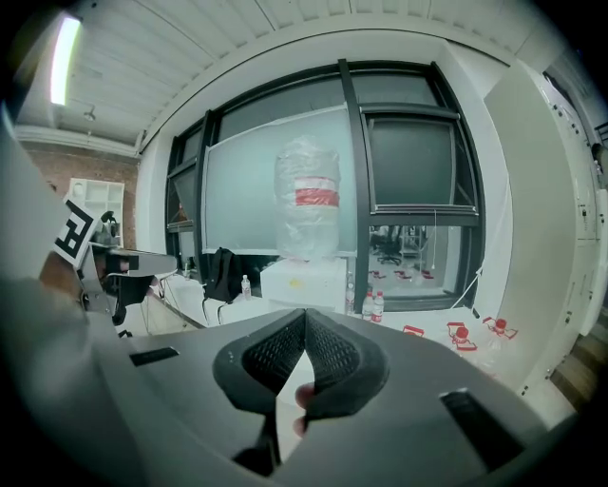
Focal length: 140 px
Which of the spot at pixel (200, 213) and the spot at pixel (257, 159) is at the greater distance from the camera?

The spot at pixel (200, 213).

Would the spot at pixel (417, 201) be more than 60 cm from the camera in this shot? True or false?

True.

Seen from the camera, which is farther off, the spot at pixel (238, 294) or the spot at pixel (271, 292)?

The spot at pixel (238, 294).

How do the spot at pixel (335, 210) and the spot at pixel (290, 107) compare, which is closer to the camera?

The spot at pixel (335, 210).

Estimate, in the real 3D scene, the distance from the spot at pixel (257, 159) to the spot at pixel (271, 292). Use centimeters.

Around 120.6 cm.

